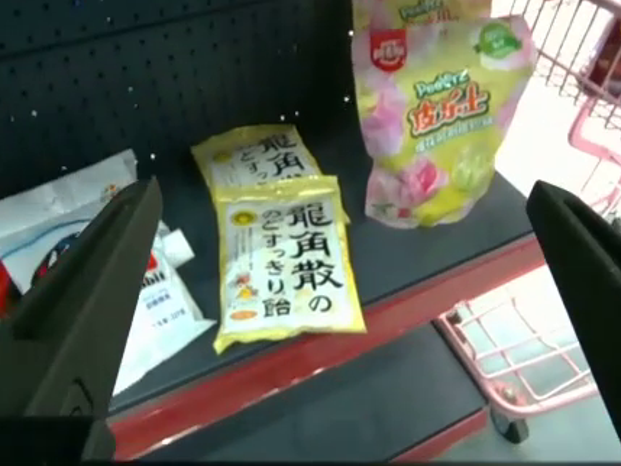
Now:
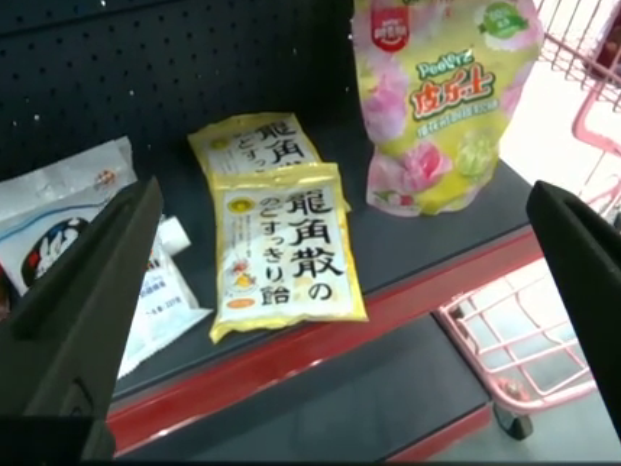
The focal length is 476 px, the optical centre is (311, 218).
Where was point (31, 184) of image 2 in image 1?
[39, 197]
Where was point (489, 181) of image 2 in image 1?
[485, 194]
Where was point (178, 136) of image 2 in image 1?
[182, 148]
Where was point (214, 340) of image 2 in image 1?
[218, 351]
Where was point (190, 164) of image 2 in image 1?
[193, 176]
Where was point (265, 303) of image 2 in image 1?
[267, 314]
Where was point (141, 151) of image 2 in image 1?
[145, 163]
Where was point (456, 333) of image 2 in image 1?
[454, 339]
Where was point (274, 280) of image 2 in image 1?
[275, 292]
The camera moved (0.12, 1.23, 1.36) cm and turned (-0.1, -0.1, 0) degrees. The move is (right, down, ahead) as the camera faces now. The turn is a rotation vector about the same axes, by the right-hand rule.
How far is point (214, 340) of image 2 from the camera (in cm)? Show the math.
In image 1: (218, 351)
Lens distortion: small
Corrected for the turn = (218, 351) rotated by (0.1, 0.1, 0) degrees = (219, 350)
Shift in y = 350 − 340 = 10 px
Pixels from centre = 350 − 218 = 132 px
Depth = (focal length × move down − pixels from centre × move ahead) / shift = (476 × 1.23 − 132 × 1.36) / 10 = (585.48 − 179.52) / 10 = 405.96 / 10 = 40.6 cm
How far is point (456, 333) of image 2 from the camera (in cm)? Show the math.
In image 1: (454, 339)
Lens distortion: small
Corrected for the turn = (454, 339) rotated by (0.1, 0.1, 0) degrees = (455, 338)
Shift in y = 338 − 333 = 5 px, too small to triangulate
Depth by eye ≈ 82.7 cm
